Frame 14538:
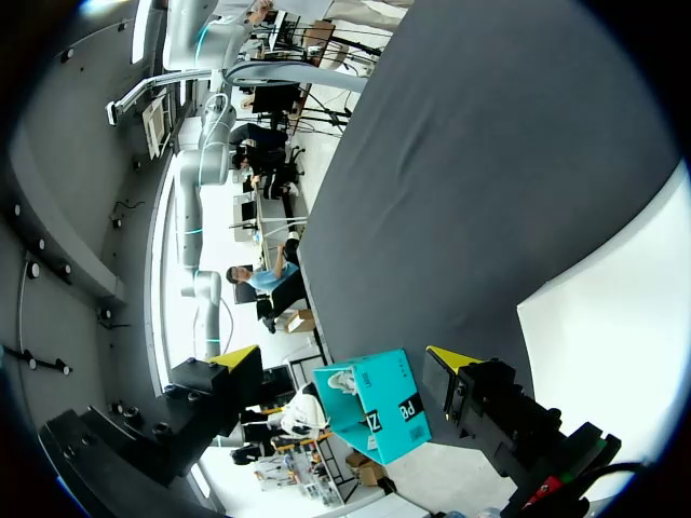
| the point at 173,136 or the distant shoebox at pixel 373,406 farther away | point at 173,136 |
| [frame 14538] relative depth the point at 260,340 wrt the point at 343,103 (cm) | 108 |
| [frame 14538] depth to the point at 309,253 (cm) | 114 |
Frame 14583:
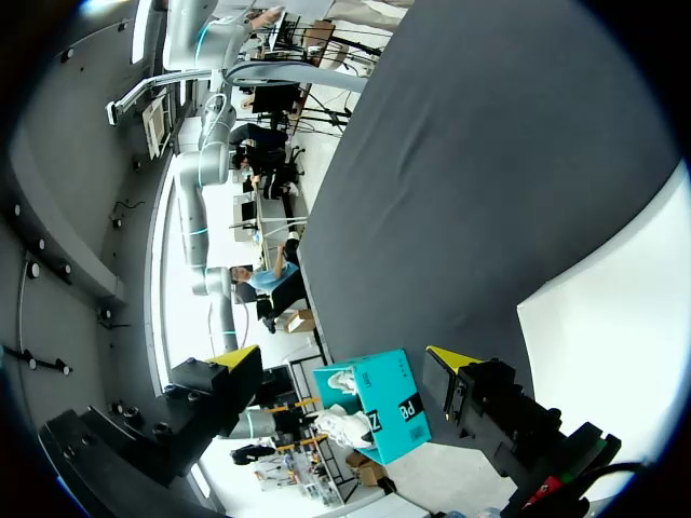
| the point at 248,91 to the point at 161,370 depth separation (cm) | 159 |
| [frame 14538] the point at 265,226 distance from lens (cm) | 360 |
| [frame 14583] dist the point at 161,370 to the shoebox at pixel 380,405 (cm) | 314 |
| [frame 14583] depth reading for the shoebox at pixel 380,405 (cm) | 46 |
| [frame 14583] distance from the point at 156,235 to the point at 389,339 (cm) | 378 |
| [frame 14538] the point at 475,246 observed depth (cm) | 34 |
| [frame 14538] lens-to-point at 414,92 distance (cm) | 39 |
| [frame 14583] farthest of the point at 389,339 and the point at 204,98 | point at 204,98 |
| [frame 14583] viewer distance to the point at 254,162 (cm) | 301 |
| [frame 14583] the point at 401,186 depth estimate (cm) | 49 |
